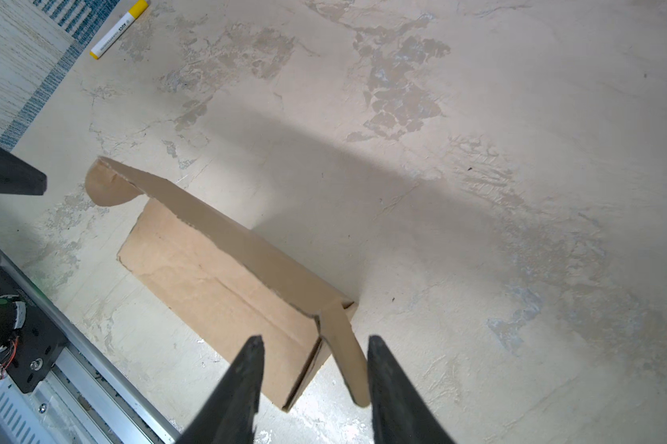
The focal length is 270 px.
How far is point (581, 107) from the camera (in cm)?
29.0
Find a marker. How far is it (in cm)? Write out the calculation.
Position in the image: (141, 5)
Edge pixels: (92, 56), (145, 0)
Size in pixels = sqrt((145 - 92)**2 + (56 - 0)**2) = 77 px
Physical size ~ 13.8 cm
Distance = focal length * physical size / size in pixels = 270 * 13.8 / 77 = 48.4 cm
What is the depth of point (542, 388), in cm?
23.4
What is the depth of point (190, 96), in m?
0.425
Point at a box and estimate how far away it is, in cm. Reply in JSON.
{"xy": [224, 279], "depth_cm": 16.6}
